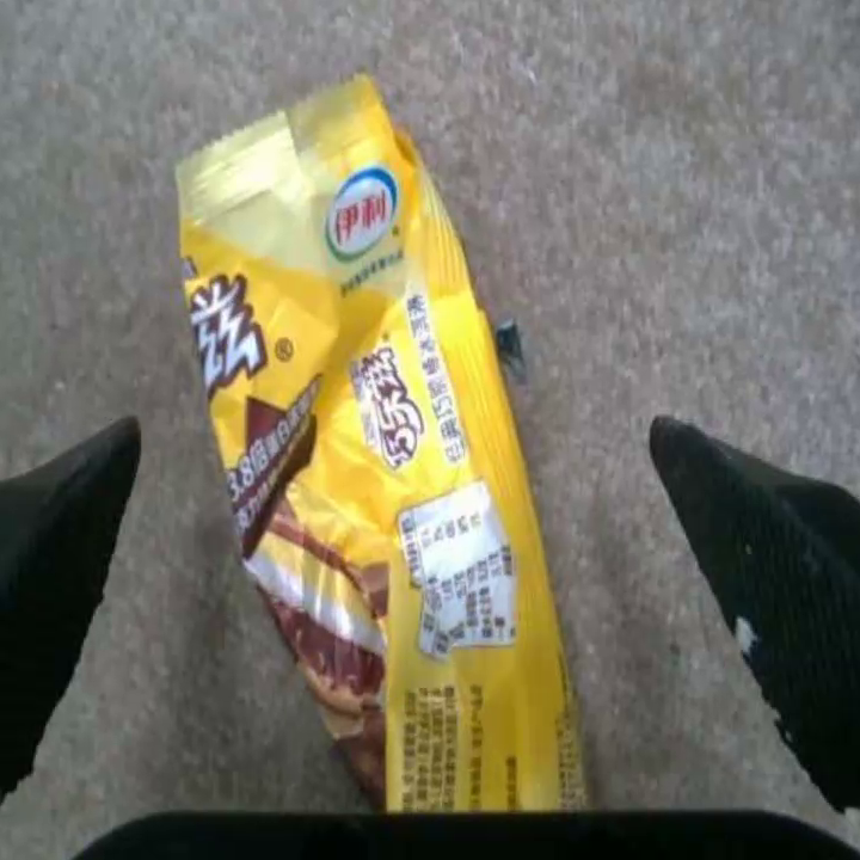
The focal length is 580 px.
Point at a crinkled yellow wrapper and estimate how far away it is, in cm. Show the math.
Position in the image: (364, 479)
Opposite edges: (227, 487), (516, 432)
Size in the image = √((516 - 227)² + (487 - 432)²) = 294 px
True size ≈ 7.2 cm
Depth = focal length × true size / size in the image = 580 × 7.2 / 294 = 14.2 cm
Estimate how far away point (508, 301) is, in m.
0.17
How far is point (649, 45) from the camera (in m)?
0.18
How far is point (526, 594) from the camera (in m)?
0.14
